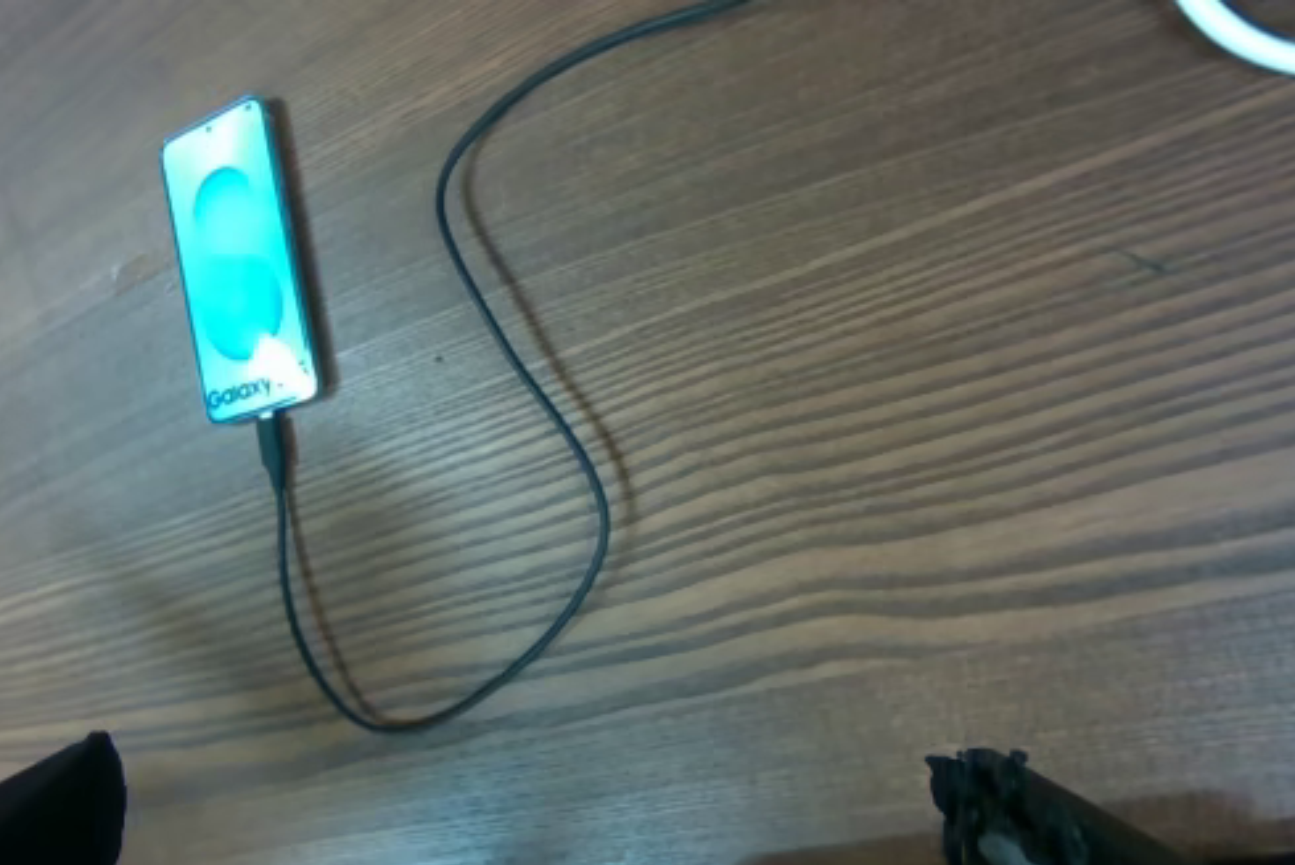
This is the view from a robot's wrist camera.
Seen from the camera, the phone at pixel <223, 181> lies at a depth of 41.2 cm.
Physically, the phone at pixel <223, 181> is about 14.7 cm in length.
